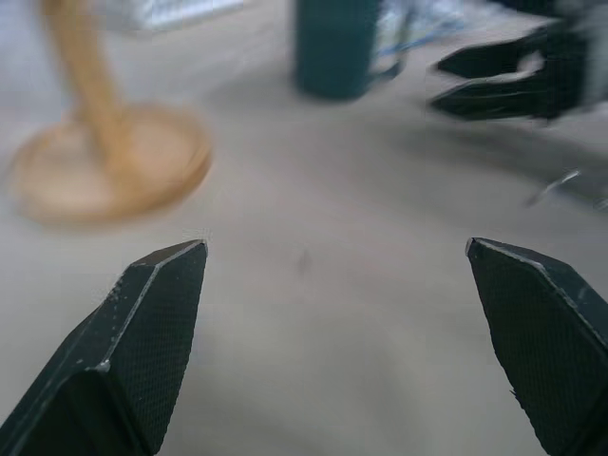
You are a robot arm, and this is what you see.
Query: Find which of the surface at <99, 221> and the surface at <571, 357> lies farther from the camera.
Result: The surface at <99, 221>
Query: Say the depth of the surface at <47, 218>. (in cm)
Result: Approximately 21.3 cm
Query: Guess how far the surface at <581, 356> is from the lens. (in cm)
Result: Approximately 6.0 cm
Query: Distance of the surface at <545, 346> from the lens? (in cm)
Result: Approximately 6.9 cm
